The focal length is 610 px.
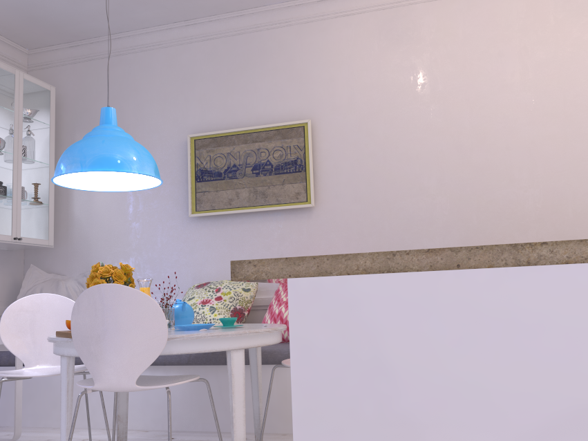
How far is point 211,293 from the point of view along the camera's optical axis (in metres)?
4.16

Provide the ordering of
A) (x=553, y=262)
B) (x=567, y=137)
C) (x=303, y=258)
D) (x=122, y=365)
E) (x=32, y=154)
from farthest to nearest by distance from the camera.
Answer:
(x=32, y=154), (x=567, y=137), (x=122, y=365), (x=303, y=258), (x=553, y=262)

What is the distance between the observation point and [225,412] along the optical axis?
3.61 meters

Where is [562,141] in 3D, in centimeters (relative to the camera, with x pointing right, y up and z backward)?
(172, 51, -390)

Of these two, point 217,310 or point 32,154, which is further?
point 32,154

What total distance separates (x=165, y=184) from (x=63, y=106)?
120 cm

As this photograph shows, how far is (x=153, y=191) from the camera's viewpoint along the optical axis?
4.77m

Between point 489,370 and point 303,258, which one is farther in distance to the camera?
point 303,258

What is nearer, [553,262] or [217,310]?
[553,262]

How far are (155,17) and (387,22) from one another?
177 cm

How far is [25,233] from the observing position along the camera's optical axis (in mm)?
4563

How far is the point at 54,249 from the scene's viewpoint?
4993 mm

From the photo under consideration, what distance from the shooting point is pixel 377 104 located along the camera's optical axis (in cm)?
430

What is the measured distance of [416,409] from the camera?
1.20 metres

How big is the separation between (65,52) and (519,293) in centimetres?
487

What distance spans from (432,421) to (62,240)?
4.35 metres

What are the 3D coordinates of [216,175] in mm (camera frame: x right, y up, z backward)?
(-574, 336, -4554)

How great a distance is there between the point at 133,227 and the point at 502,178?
9.05 feet

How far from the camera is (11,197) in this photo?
4.45 m

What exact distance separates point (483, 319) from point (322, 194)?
3193 millimetres

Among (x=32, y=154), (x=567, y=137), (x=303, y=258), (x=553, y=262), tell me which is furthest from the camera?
(x=32, y=154)

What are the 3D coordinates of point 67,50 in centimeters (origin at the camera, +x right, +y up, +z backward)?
(-189, 142, -514)

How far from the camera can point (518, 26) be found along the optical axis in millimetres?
4066
